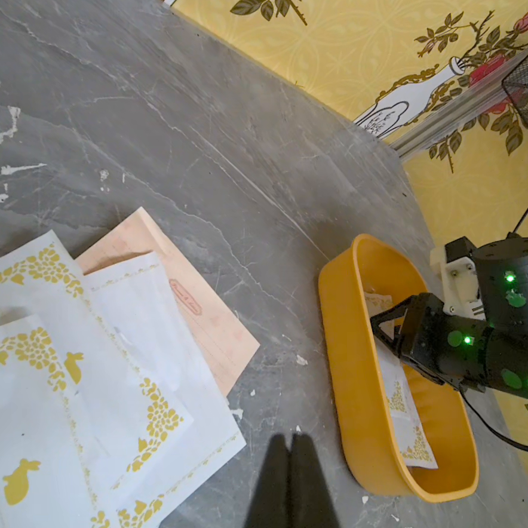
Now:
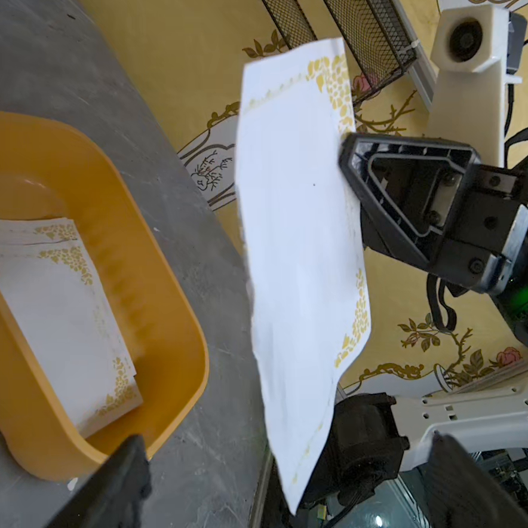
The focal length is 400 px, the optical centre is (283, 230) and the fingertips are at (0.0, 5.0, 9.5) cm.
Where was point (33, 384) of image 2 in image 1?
[379, 402]
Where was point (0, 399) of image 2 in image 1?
[349, 405]
